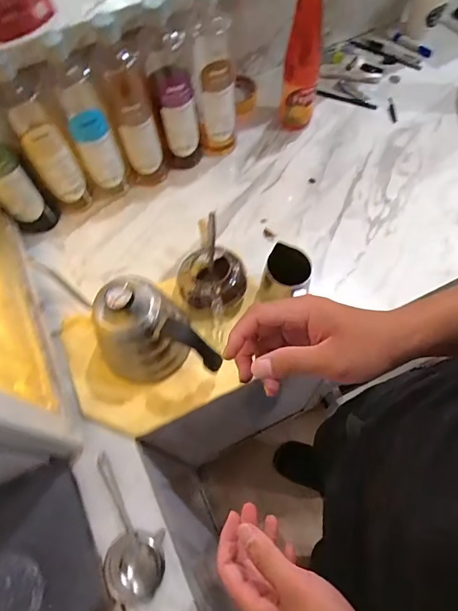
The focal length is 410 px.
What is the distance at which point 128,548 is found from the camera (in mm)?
514

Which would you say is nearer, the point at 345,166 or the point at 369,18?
the point at 345,166

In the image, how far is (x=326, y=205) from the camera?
2.305ft

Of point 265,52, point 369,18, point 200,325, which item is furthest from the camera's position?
point 369,18

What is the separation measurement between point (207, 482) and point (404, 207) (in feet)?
3.107

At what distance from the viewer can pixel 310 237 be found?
2.260ft

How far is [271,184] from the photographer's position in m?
0.715

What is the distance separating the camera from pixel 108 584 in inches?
19.43

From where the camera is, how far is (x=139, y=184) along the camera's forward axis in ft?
2.429

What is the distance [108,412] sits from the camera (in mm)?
570

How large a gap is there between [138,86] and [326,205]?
0.345 metres

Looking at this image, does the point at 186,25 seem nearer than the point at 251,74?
Yes

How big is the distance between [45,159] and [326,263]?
45.5cm

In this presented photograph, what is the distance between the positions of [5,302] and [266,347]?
1.222 feet

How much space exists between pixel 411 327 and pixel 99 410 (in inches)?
16.76

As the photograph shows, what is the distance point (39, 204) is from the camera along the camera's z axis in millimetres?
650

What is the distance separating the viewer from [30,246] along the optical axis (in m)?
0.677

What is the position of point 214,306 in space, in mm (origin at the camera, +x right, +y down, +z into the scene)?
(-21, 1, 589)

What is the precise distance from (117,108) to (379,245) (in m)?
0.457

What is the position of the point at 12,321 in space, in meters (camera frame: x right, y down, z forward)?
(-0.282, 0.021, 0.535)

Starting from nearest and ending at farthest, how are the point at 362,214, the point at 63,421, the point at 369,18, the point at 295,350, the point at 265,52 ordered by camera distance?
the point at 295,350 < the point at 63,421 < the point at 362,214 < the point at 265,52 < the point at 369,18

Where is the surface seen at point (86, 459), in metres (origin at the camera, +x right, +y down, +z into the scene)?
(-0.193, 0.209, 0.556)

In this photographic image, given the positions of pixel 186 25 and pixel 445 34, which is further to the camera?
pixel 445 34
